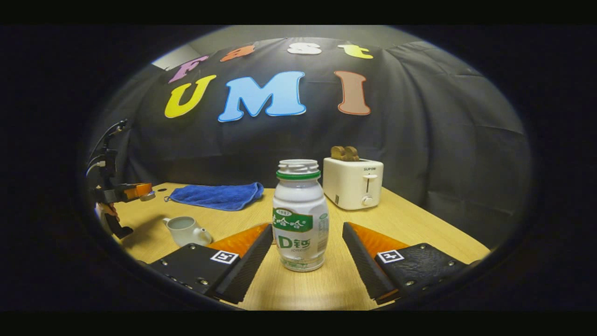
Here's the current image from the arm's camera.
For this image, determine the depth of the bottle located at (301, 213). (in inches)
about 5.0 inches
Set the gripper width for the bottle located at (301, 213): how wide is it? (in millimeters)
about 56 millimeters
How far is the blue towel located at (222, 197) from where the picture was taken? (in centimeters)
about 38.4 centimeters
